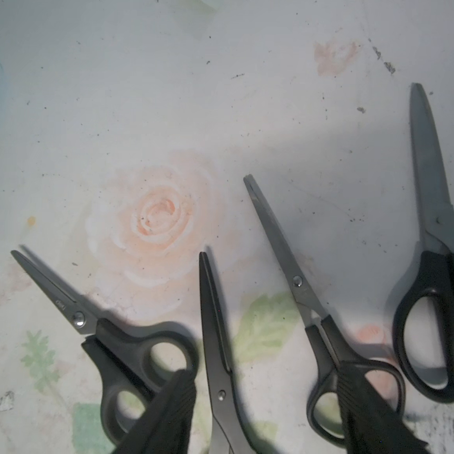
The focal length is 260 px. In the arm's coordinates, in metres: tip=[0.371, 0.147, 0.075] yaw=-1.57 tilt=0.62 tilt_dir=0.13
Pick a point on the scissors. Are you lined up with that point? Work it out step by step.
Scissors: at (449, 280)
Spot straight below the gripper: (268, 333)
Offset right in the picture ≈ 0.101 m
Offset up in the picture ≈ 0.031 m
Picture right, in the arm's axes = (cos(yaw), sin(yaw)) = (cos(-1.57), sin(-1.57)) = (0.001, -1.000)
Picture up, in the arm's axes = (-sin(yaw), cos(yaw)) = (1.000, 0.001)
Move = offset right × picture right + offset up × picture up = 0.101 × (0.001, -1.000) + 0.031 × (1.000, 0.001) = (0.031, -0.101) m
New position = tip + move = (0.371, 0.147) + (0.031, -0.101) = (0.402, 0.046) m
Distance to move = √(0.031² + (-0.101)²) = 0.106 m
Lined up (within 0.02 m)? 0.106 ≥ 0.02, so no
